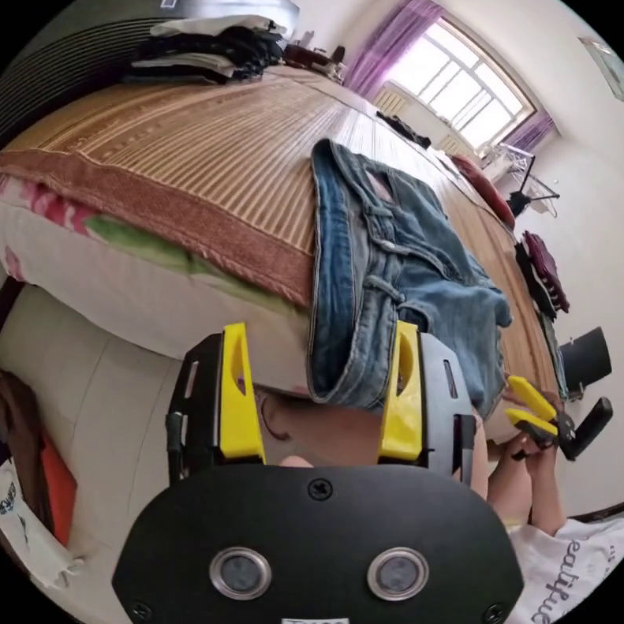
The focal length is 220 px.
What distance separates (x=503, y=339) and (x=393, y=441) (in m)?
0.685

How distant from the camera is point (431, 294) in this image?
323mm

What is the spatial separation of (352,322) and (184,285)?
0.194 m

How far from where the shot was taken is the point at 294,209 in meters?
0.314

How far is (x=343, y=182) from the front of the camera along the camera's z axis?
37.2 cm

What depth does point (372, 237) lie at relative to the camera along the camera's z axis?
33.1 centimetres

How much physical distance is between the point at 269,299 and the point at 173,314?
0.121 metres

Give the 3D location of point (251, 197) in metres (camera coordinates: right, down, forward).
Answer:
(-0.085, -0.160, 0.283)

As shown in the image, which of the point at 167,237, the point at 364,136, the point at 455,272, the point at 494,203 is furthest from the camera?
the point at 494,203

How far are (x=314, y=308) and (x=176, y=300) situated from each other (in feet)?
0.526

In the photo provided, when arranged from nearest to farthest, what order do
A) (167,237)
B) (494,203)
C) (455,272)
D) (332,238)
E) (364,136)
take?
(167,237), (332,238), (455,272), (364,136), (494,203)

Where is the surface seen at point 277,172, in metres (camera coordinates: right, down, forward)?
(-0.062, -0.245, 0.347)

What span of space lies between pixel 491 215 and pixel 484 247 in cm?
75.0

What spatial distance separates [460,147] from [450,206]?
4.764 metres

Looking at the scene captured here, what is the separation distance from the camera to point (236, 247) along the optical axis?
0.787 ft

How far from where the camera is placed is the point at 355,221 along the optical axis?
337 millimetres

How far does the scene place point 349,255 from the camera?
0.945 ft

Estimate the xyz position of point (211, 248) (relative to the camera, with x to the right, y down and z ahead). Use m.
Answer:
(-0.111, -0.070, 0.225)

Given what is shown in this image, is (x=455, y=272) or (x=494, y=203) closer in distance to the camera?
(x=455, y=272)

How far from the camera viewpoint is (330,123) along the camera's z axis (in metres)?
0.630

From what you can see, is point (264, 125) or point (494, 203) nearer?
point (264, 125)

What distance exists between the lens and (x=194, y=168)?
0.847 feet

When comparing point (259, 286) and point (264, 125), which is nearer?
point (259, 286)
